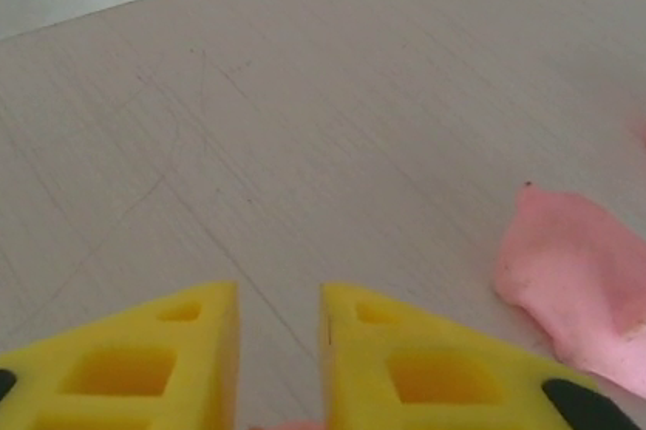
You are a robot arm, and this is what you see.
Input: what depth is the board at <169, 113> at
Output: 0.159 m or so.
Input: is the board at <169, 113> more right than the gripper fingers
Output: No.
